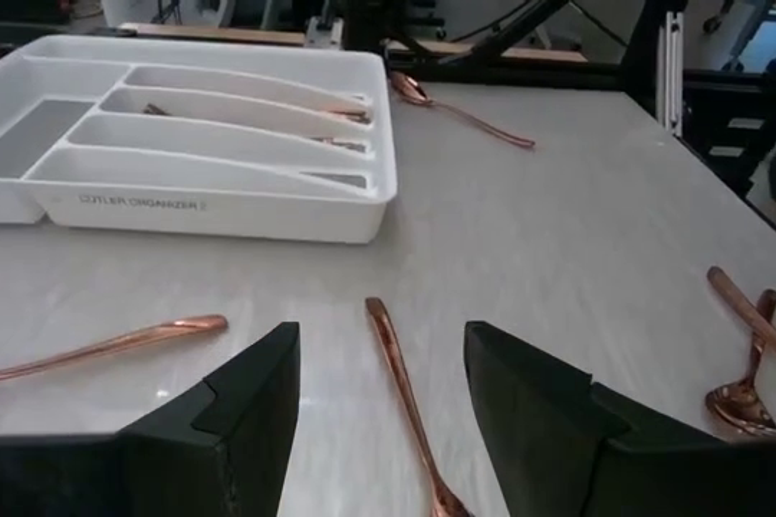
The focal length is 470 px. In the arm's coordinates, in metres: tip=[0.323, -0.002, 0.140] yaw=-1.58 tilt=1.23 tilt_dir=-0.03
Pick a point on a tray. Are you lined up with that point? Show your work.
Tray: at (154, 135)
Where the gripper would land if lowered vertically: below the image
Offset right in the image ~ -0.178 m
Offset up in the image ~ 0.312 m
Image right, in the arm's axes = (cos(yaw), sin(yaw)) = (cos(-1.58), sin(-1.58)) = (-0.009, -1.000)
Image up, in the arm's axes = (-sin(yaw), cos(yaw)) = (1.000, -0.009)
Move = offset right * image right + offset up * image up = -0.178 * (-0.009, -1.000) + 0.312 * (1.000, -0.009) = (0.314, 0.175) m
Goal = tip + move = (0.323, -0.002) + (0.314, 0.175) = (0.637, 0.173) m
Distance to move = sqrt(0.314**2 + 0.175**2) = 0.359 m
Lined up (within 0.02 m)? 0.359 >= 0.02, so no
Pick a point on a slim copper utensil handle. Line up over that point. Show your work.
Slim copper utensil handle: at (723, 286)
Where the gripper would land if lowered vertically: below the image
Offset right in the image ~ 0.267 m
Offset up in the image ~ 0.175 m
Image right, in the arm's axes = (cos(yaw), sin(yaw)) = (cos(-1.58), sin(-1.58)) = (-0.009, -1.000)
Image up, in the arm's axes = (-sin(yaw), cos(yaw)) = (1.000, -0.009)
Move = offset right * image right + offset up * image up = 0.267 * (-0.009, -1.000) + 0.175 * (1.000, -0.009) = (0.173, -0.269) m
Goal = tip + move = (0.323, -0.002) + (0.173, -0.269) = (0.496, -0.271) m
Distance to move = sqrt(0.173**2 + (-0.269)**2) = 0.320 m
Lined up before moving (within 0.02 m)? 0.320 >= 0.02, so no
